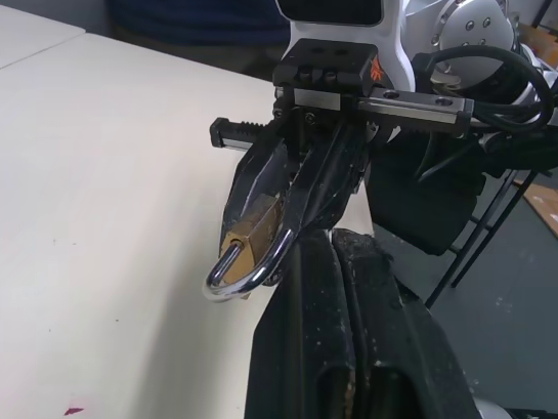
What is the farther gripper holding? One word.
Padlock
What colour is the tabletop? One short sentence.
The tabletop is white.
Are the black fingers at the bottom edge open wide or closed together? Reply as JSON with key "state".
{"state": "closed together"}
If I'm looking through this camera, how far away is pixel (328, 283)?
Roughly 2.8 inches.
